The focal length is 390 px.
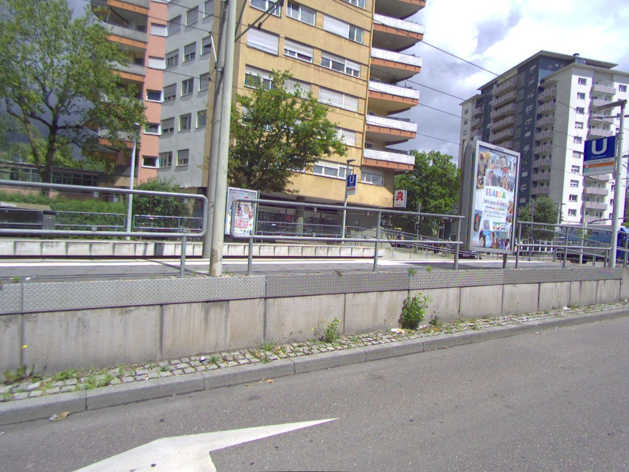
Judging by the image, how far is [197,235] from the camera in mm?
4308

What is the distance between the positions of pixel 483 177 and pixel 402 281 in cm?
263

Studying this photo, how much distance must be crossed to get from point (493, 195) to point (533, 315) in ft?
7.29

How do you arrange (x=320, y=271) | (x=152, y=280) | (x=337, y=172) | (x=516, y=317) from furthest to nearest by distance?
(x=337, y=172) > (x=516, y=317) > (x=320, y=271) > (x=152, y=280)

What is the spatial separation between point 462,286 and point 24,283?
6.09m

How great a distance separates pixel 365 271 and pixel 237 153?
78.4 feet

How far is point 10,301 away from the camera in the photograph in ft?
11.0

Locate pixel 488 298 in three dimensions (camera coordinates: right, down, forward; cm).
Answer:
(314, 108, 703)

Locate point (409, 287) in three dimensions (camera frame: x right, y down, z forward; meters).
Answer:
(1.45, 0.76, 5.97)

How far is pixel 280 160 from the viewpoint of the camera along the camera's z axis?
1002 inches

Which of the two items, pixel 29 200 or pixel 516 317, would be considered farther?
pixel 29 200

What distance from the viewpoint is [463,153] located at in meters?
6.84

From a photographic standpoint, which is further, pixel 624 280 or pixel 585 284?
pixel 624 280

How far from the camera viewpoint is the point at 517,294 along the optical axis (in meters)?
7.56

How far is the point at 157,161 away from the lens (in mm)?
33392

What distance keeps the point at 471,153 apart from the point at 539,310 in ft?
10.9

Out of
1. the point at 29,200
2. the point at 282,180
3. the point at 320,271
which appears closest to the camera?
the point at 320,271

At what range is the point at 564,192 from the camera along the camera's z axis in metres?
77.1

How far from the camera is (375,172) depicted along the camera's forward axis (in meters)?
35.6

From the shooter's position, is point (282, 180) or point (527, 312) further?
point (282, 180)

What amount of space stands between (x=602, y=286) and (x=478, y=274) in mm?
4814

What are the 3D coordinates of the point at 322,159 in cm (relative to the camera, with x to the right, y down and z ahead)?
(68, -596, 3134)

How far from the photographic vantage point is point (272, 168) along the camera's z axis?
78.2 feet
